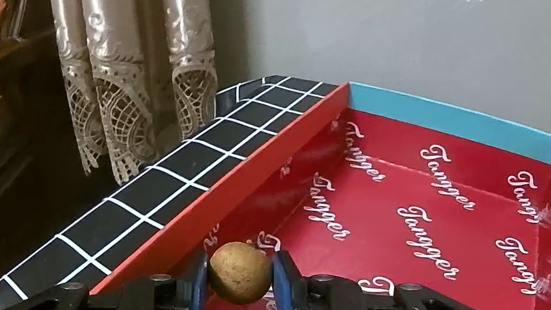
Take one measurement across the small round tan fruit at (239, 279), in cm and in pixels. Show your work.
Physical size ≈ 2.0 cm
Edge pixels: (239, 242), (239, 303)
Apparent size = 303 − 242 = 61 px
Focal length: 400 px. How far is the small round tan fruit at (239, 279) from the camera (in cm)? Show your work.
Depth = focal length × physical size / apparent size = 400 × 2.0 / 61 = 13.1 cm
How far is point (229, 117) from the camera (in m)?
0.369
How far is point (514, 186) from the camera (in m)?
0.233
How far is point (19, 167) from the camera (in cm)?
56.3
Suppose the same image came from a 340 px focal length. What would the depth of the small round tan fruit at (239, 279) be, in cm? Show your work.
Depth = focal length × physical size / apparent size = 340 × 2.0 / 61 = 11.1 cm
